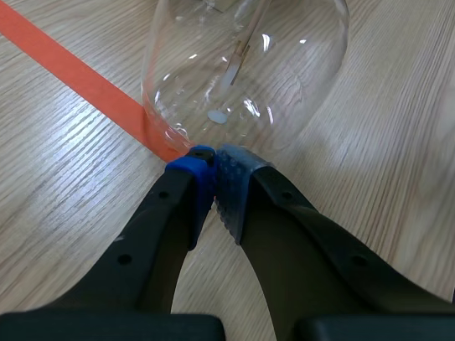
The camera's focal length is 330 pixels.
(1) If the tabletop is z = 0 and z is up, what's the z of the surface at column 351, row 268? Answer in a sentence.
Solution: It's 9.7 cm up.
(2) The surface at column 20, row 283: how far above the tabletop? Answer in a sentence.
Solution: It's 0.0 cm up.
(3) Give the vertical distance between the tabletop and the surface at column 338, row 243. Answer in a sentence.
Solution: It's 9.3 cm up.
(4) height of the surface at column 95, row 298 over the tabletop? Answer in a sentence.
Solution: It's 9.1 cm up.
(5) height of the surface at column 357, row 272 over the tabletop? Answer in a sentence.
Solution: Its height is 9.8 cm.
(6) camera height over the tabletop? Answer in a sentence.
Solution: The camera is at 15.5 cm.
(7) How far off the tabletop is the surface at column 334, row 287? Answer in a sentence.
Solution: Its height is 9.4 cm.
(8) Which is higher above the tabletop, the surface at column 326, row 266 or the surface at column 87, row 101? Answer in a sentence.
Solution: The surface at column 326, row 266 is higher.
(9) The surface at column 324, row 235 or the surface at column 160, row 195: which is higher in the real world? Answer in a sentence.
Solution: The surface at column 324, row 235 is higher.
